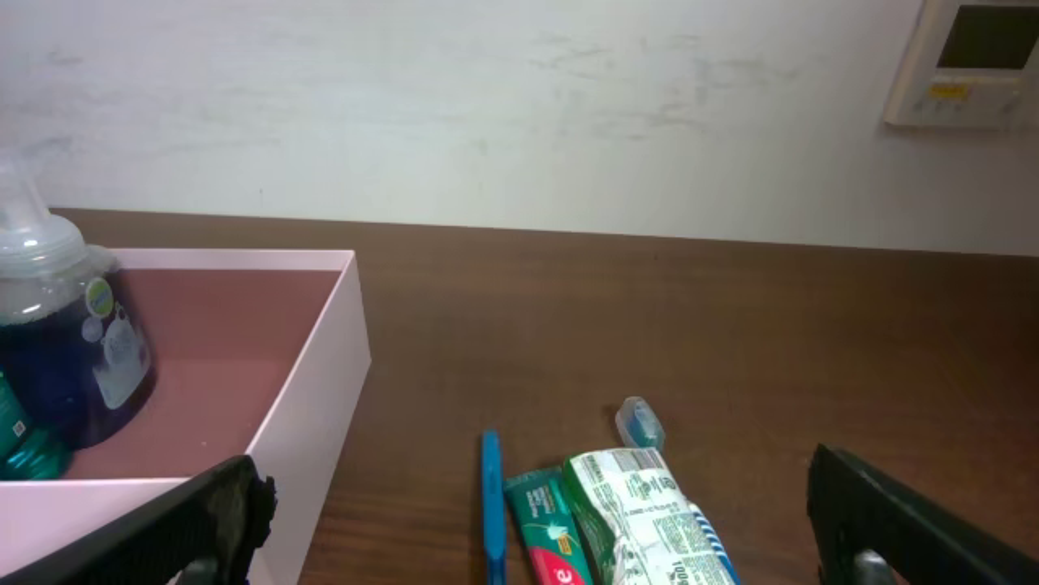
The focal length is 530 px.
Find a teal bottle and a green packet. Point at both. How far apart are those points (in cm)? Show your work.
Teal bottle: at (34, 454), depth ≈ 27.8 cm
Green packet: at (536, 498), depth ≈ 28.0 cm
Difference in the image plane ≈ 26.8 cm
Depth difference = 28.0 - 27.8 = 0.2 cm
Distance = sqrt(difference in the image plane^2 + depth difference^2) = sqrt(26.8^2 + 0.2^2) = 26.8 cm
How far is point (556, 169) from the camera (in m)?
0.586
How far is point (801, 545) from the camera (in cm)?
27.1
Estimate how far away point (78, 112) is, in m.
0.597
